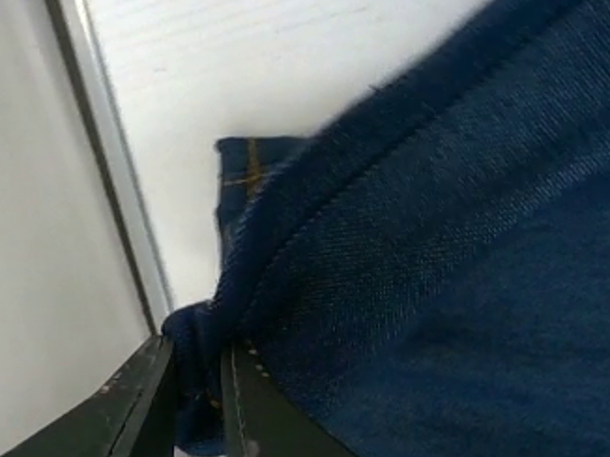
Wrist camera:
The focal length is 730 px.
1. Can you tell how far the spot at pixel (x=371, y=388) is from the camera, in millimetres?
229 mm
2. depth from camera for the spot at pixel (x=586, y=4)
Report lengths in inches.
6.7 in
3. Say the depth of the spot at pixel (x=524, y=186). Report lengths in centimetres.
18.3 cm
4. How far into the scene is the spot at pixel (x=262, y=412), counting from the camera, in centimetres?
9.8 cm
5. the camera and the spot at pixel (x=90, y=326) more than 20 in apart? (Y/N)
N
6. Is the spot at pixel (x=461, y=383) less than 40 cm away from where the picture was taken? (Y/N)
Y
